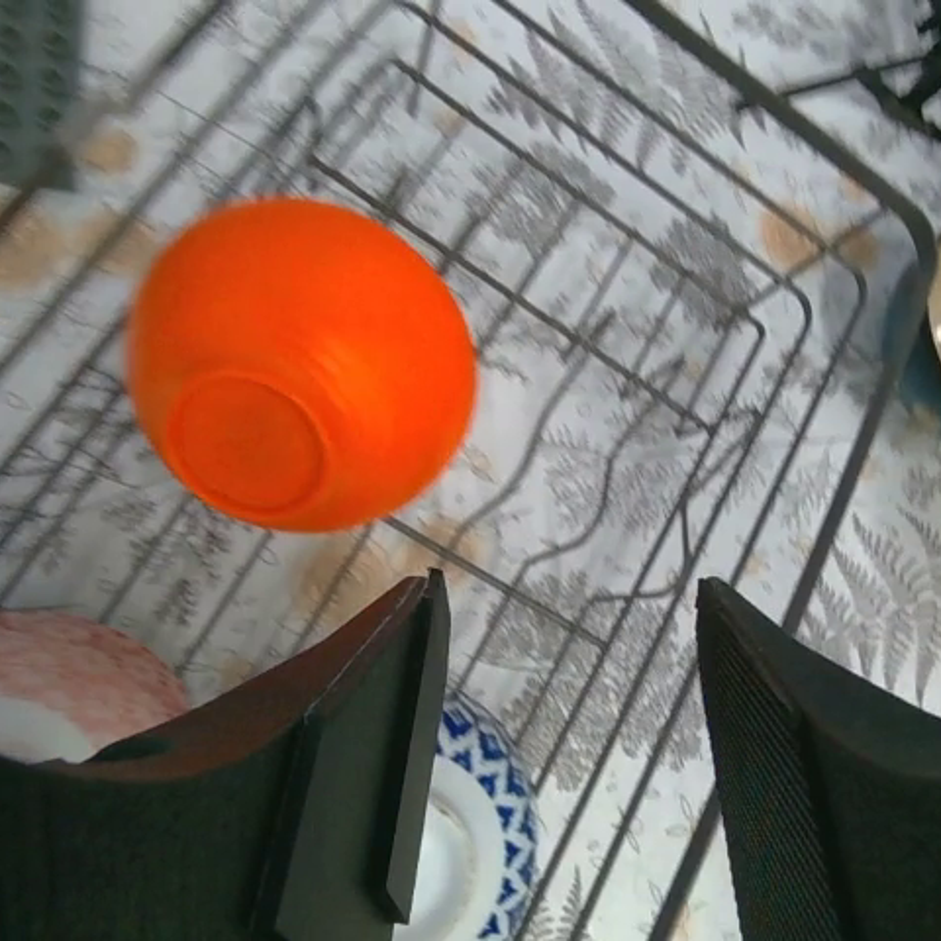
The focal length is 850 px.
Q1. In this view, is the pink speckled bowl @ x=40, y=685 located to the right of the fingertips? (Y/N)
A1. N

Q2. In the picture, would the orange bowl @ x=300, y=377 be moved right or left to get to the pink speckled bowl @ x=40, y=685?
A2. left

Q3. in the photo, does the orange bowl @ x=300, y=377 have to go down or up to get to the pink speckled bowl @ x=40, y=685?
A3. down

Q4. With a forward move of 0.05 m, do the fingertips end up short of where they'd be level with the pink speckled bowl @ x=40, y=685? (Y/N)
A4. N

